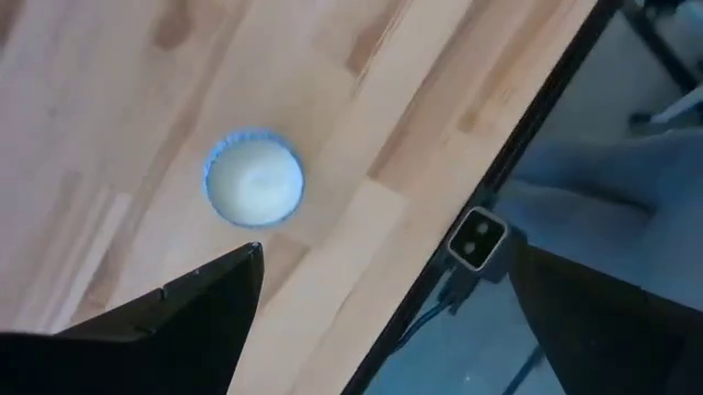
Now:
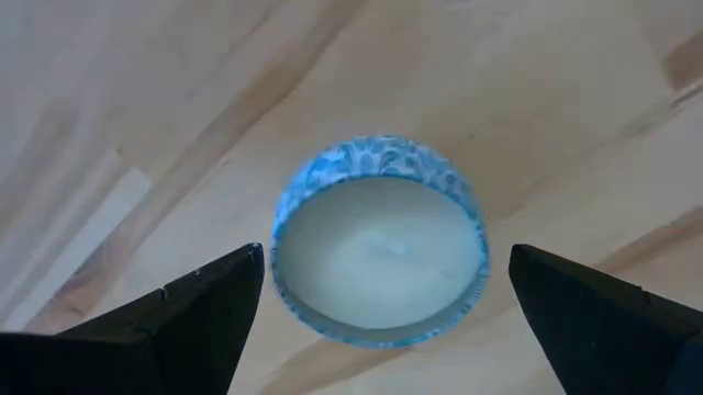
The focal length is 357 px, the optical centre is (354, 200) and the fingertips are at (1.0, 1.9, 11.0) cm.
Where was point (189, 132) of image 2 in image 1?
[145, 163]
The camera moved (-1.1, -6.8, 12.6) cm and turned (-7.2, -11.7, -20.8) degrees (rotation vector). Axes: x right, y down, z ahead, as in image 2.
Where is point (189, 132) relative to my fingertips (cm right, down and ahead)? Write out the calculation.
Same point in image 1: (145, 163)
Lens distortion: small
Corrected for the turn = (145, 163) rotated by (7.2, 11.7, 20.8) degrees = (260, 67)
Disparity in x = 260 - 189 = 71 px
Pixels from centre = 260 - 354 = -94 px
Depth = (focal length * move right - pixels from centre * move ahead) / disparity = (357 * (-1.1) - (-94) * 12.6) / 71 = (-392.7 - (-1184.4)) / 71 = 791.7 / 71 = 11.2 cm
Right of the camera = (x - centre x) * depth / focal length = (189 - 354) * 11.2 / 357 = -5.2 cm
Down from the camera = (y - centre y) * depth / focal length = (132 - 200) * 11.2 / 357 = -2.1 cm
From the fingertips = (right, down, depth) - fingertips = (-5.2, -2.1, 11.2) - (1.0, 1.9, 11.0) = (-6.2, -4.0, 0.2) cm
Between the fingers? no
